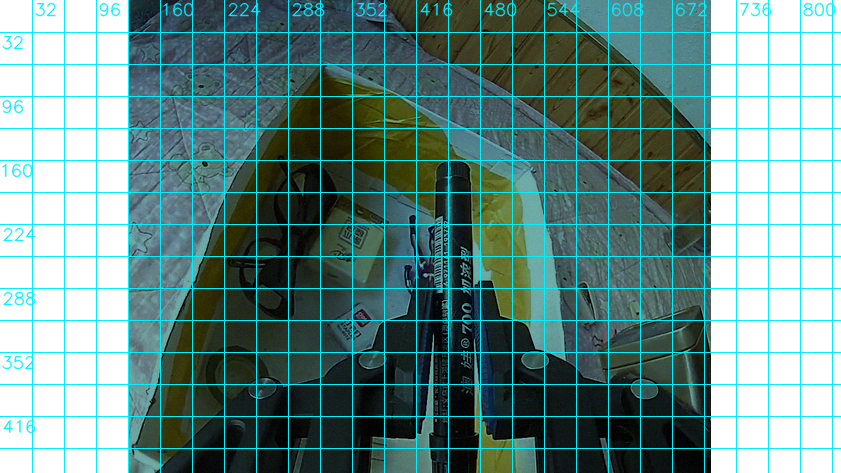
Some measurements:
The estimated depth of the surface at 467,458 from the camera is 9.8 centimeters.
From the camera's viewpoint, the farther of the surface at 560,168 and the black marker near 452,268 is the surface at 560,168.
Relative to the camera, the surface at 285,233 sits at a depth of 27.9 centimeters.
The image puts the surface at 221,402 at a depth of 20.3 centimeters.
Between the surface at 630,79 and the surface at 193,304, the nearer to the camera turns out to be the surface at 193,304.
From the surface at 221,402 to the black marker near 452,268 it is 20.1 centimeters.
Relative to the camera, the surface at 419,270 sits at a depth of 34.6 centimeters.
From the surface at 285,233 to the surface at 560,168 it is 53.4 centimeters.
